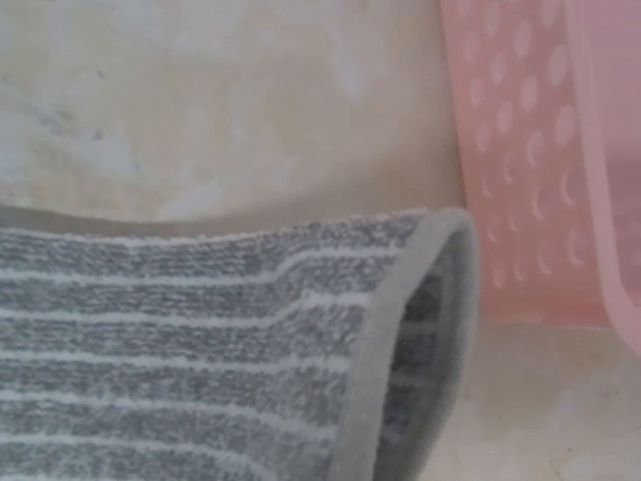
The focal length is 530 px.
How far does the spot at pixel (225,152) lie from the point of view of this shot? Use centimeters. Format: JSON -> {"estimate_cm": 19.1}
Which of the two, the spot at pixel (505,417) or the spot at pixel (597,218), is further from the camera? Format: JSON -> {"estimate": "spot at pixel (505,417)"}
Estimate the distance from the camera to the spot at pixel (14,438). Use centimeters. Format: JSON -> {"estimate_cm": 15.9}
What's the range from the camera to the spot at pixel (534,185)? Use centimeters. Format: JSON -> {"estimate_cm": 14.9}
